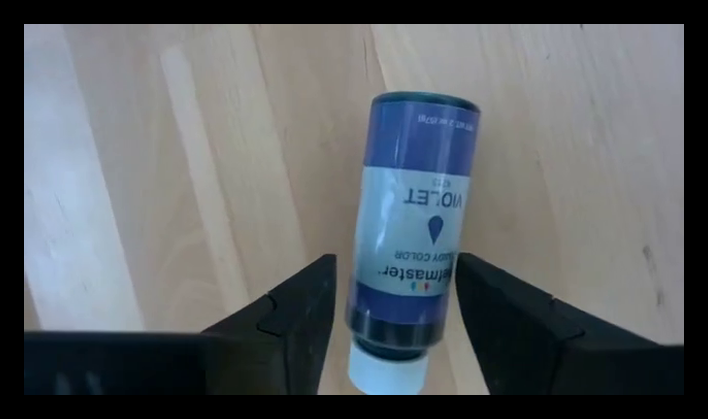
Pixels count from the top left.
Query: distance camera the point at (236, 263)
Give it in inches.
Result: 5.8
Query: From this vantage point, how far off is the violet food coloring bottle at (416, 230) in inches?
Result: 3.5
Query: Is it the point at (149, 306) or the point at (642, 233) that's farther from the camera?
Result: point at (149, 306)
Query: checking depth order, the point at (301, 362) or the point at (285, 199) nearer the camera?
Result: point at (301, 362)
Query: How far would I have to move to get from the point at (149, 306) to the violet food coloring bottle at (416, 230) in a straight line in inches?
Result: 5.6
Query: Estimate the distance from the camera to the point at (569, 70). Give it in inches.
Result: 4.5
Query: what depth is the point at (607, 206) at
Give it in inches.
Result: 4.6
